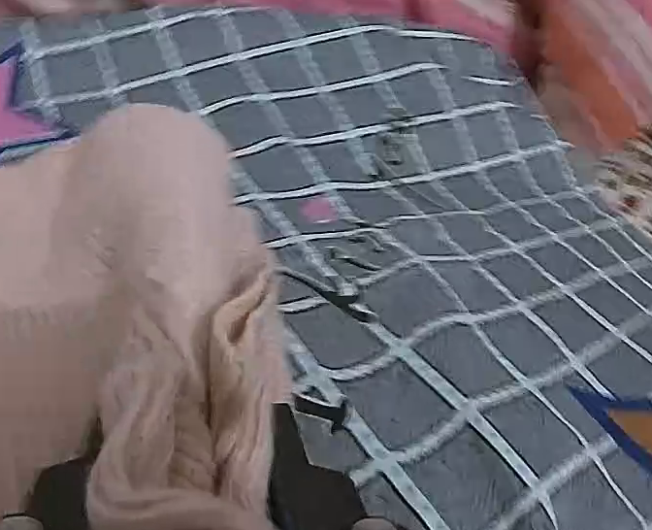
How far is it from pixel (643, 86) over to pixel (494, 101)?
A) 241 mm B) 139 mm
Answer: B
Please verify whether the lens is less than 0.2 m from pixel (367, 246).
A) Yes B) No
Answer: B
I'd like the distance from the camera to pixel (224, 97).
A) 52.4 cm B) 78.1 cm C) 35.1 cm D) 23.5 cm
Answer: C
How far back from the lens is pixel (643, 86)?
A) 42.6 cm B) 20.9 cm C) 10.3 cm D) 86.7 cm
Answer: A
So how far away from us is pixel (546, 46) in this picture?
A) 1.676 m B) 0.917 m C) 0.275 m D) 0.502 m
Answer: D
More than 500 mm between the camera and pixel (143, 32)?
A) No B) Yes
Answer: A
